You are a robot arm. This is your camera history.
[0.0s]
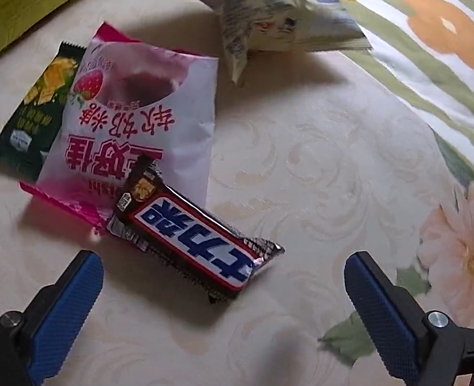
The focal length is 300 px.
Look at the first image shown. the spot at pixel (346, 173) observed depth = 16cm.
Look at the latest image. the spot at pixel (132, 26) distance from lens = 20cm.
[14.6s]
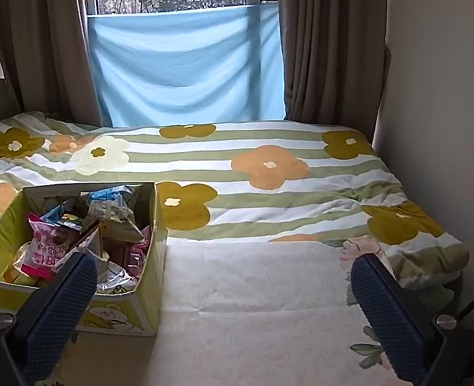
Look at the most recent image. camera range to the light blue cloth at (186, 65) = 156cm.
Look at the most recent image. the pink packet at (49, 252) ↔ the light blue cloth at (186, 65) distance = 140cm.
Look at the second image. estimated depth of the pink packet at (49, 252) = 42cm.
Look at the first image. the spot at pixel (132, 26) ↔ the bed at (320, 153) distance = 17cm.
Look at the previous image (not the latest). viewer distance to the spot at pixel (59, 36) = 19cm.
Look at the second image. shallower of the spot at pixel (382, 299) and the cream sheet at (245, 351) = The spot at pixel (382, 299).
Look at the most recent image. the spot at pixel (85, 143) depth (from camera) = 131cm.
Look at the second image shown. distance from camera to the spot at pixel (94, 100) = 157cm.
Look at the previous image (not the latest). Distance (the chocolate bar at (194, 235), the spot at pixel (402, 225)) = 12cm.
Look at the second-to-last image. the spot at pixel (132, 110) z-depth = 14cm.
